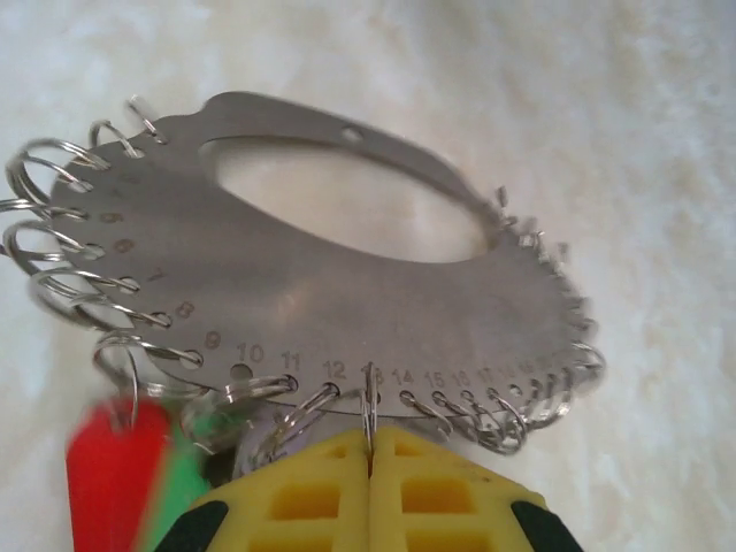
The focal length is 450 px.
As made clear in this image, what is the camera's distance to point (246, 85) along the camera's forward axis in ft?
0.52

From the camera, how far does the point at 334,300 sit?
134mm

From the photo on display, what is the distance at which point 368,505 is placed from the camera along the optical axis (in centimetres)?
6.4

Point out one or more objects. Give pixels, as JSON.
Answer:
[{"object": "small split rings", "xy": [368, 403]}, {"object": "keyring", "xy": [345, 286]}]

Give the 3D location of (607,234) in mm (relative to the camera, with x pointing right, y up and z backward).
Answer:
(133, 26, -250)

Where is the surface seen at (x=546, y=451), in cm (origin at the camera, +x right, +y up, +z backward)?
(7.4, -7.1, -18.7)

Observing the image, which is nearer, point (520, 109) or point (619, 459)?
point (619, 459)

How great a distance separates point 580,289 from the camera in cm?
22.4

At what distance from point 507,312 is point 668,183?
219 millimetres

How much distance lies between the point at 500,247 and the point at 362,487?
146 millimetres

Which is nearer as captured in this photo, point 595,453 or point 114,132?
point 114,132

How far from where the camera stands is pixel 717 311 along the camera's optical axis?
293mm

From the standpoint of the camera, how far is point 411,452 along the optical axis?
3.15 inches

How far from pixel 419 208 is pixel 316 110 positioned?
0.180 ft

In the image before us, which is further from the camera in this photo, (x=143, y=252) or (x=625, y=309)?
(x=625, y=309)

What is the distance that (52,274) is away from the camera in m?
0.11

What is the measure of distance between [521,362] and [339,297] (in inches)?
2.58

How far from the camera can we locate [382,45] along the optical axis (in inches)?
7.76
